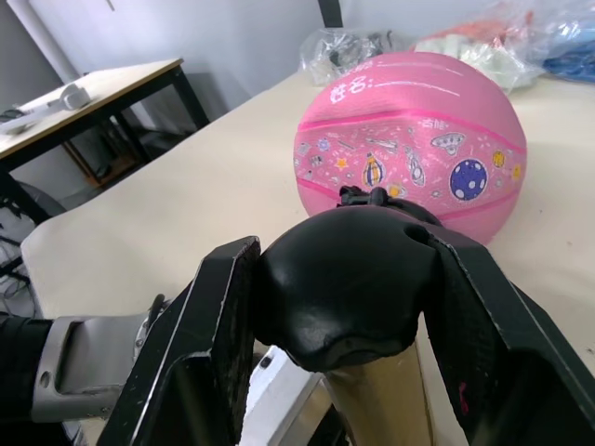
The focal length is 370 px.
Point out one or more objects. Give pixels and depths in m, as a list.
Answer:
- black T-handle [338, 284]: 0.072 m

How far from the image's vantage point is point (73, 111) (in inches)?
48.88

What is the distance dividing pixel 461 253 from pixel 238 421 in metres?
0.06

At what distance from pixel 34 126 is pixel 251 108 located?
3.074 feet

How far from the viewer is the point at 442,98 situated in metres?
0.23

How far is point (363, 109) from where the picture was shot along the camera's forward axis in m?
0.24

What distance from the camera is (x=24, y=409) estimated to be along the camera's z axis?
215mm

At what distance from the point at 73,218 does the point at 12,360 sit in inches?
21.08

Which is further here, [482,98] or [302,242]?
[482,98]

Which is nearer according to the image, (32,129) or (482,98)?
(482,98)

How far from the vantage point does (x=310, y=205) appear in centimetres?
30.7

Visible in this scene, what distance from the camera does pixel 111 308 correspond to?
0.42m

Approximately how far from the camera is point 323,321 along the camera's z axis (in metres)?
0.07

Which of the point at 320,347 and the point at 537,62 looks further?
the point at 537,62

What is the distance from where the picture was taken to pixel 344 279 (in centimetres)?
7.3

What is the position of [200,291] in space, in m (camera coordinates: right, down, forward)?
(-0.019, 0.014, 0.068)

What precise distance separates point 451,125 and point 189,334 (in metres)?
0.21

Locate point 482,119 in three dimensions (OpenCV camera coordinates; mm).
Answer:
(116, -62, 230)
